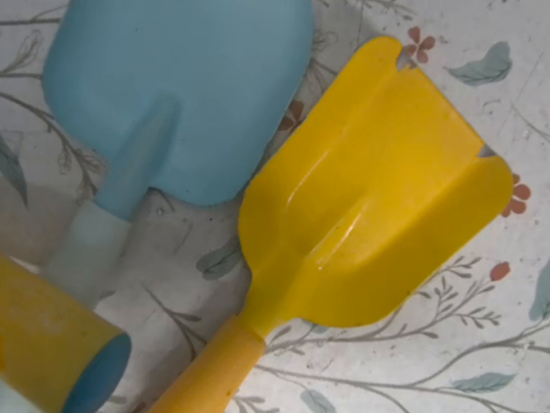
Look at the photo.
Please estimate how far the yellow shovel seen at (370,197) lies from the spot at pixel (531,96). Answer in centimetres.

7.7 centimetres

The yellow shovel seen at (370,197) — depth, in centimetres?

14.0 centimetres

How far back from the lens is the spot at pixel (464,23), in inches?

5.9 inches

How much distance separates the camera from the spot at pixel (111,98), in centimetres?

12.3 centimetres

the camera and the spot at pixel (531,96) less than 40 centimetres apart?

yes

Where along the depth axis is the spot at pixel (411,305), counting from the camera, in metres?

0.151 metres

